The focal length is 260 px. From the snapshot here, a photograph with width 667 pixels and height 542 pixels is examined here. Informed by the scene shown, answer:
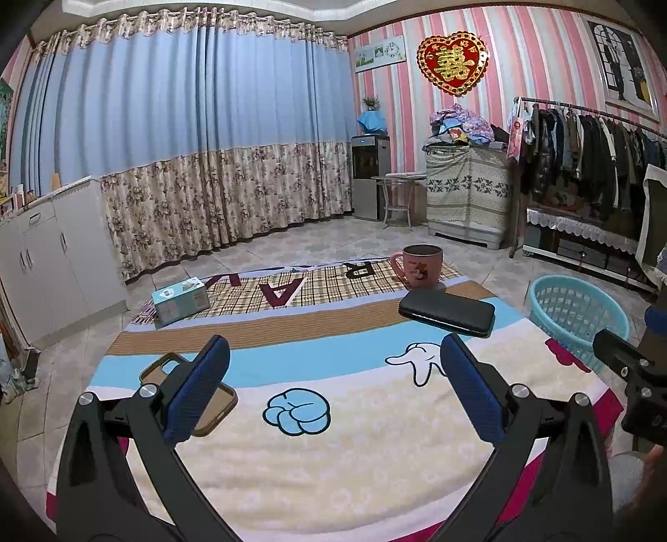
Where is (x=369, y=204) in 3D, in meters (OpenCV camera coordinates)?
(0.442, -0.734, 3.025)

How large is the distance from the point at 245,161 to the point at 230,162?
0.542ft

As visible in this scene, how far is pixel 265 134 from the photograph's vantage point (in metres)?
2.372

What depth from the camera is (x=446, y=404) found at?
0.229 metres

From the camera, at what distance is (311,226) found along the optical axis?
116.03 inches

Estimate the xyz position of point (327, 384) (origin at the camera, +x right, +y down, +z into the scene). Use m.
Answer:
(-0.007, 0.140, 0.281)

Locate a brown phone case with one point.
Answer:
(213,402)

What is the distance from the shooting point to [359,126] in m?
2.955

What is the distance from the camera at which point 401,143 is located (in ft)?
9.044

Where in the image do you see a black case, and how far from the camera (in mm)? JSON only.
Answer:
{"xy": [447, 311], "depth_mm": 372}

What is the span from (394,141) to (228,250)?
2264mm

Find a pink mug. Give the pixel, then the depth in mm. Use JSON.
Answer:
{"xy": [421, 265], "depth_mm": 450}

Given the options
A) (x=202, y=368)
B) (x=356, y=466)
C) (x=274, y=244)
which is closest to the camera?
(x=202, y=368)

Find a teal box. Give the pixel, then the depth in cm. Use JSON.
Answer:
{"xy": [180, 301], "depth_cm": 41.4}

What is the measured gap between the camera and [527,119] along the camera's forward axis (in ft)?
4.390

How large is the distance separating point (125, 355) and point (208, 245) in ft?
7.122

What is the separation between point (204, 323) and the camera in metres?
0.403

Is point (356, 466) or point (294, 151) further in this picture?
point (294, 151)

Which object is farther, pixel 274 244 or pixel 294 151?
pixel 294 151

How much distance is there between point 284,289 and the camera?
51.0cm

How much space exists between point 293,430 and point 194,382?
0.624ft
